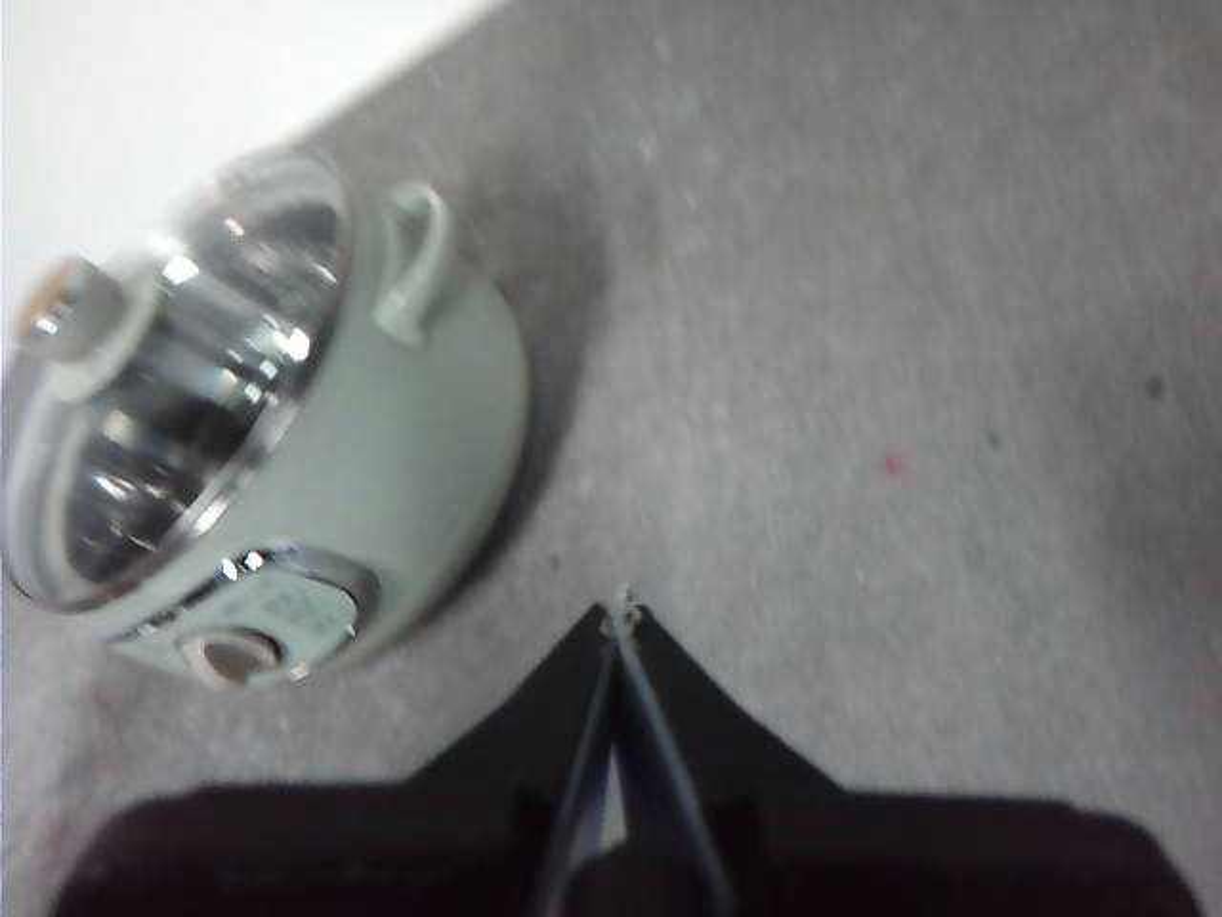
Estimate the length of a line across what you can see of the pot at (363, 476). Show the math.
True span ≈ 22.9 cm
Opposite edges: (195, 679), (327, 165)
Apparent span = √((327 - 195)² + (679 - 165)²) = 531 px
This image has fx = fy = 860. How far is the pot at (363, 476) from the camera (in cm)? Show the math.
Distance = focal length · true span / apparent span = 860 · 22.9 / 531 = 37.1 cm
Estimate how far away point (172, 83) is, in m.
0.73
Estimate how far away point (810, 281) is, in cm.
38.7
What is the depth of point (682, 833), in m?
0.08
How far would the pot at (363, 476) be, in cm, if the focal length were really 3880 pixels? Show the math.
Distance = focal length · true span / apparent span = 3880 · 22.9 / 531 = 167.3 cm
